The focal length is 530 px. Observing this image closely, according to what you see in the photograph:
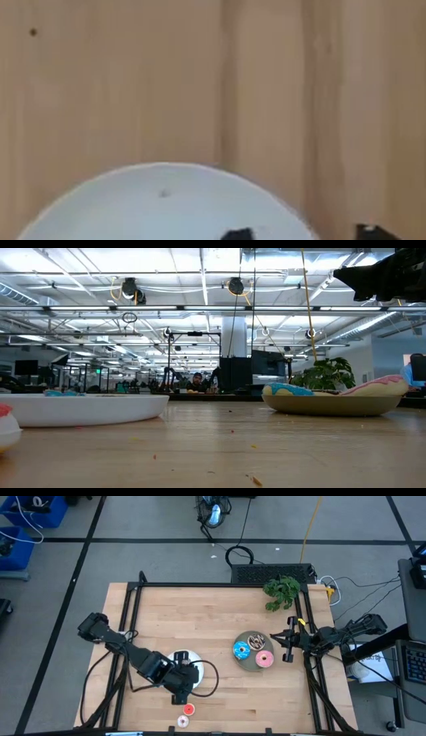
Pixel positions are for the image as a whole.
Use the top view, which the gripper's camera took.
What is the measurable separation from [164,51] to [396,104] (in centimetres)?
14.7

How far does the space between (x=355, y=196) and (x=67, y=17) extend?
21.6cm

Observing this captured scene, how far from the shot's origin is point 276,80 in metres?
0.32

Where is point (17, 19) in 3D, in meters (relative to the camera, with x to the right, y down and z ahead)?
(-0.127, -0.065, 0.356)

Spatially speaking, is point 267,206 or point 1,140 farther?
point 1,140

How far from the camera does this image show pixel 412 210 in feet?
0.97

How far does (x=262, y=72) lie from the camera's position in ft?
1.07

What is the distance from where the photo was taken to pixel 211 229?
0.978 feet

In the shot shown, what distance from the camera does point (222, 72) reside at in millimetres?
329

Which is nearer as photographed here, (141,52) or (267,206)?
(267,206)

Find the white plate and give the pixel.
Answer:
(262, 232)

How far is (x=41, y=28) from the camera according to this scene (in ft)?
1.16

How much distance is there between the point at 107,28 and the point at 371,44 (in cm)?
16.8

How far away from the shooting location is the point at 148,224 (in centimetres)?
30.3

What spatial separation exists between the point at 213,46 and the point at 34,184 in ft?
0.46

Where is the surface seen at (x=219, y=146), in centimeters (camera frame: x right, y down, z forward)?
(0.5, 1.6, 31.9)

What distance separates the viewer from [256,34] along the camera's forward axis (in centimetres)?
33.1
